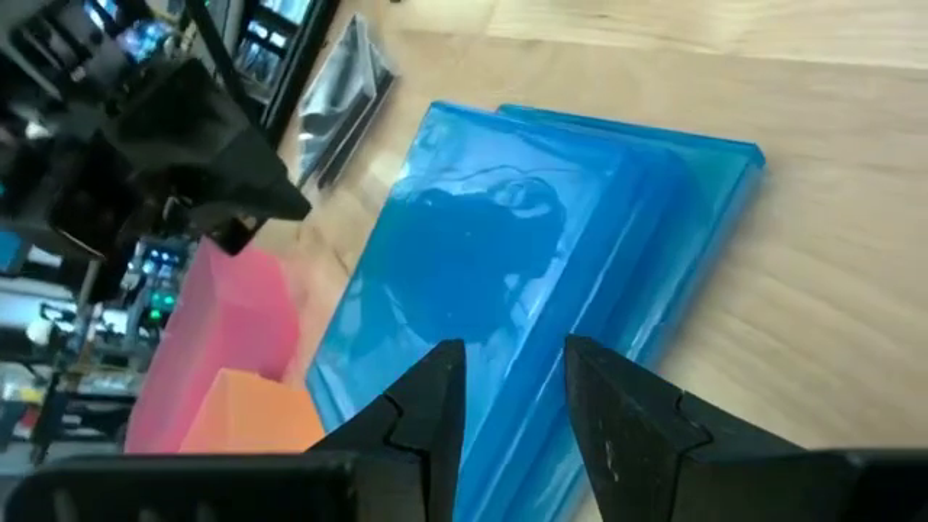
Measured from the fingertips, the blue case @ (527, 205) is 6.7 cm away.
